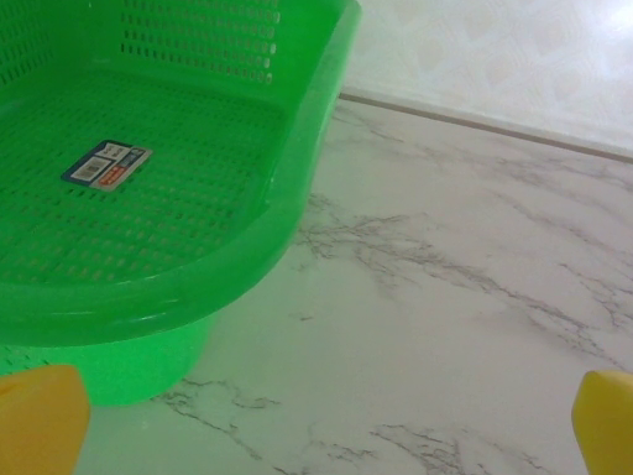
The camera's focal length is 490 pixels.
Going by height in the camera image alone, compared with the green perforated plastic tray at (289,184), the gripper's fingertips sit lower.
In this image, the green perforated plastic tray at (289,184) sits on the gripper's left.
